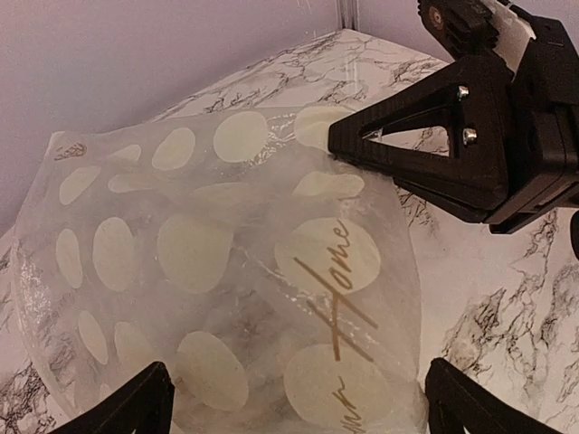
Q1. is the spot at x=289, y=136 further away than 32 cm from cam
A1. no

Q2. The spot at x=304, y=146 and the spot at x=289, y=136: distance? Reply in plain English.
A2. About 0.9 cm, straight-line.

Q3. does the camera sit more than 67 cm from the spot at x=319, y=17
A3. no

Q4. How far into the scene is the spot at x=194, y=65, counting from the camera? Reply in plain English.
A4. 44.3 cm from the camera.

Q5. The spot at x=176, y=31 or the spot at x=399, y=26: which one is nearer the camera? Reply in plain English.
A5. It's the spot at x=176, y=31.

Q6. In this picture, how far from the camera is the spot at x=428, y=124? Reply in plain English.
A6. Estimated at 13.4 cm.

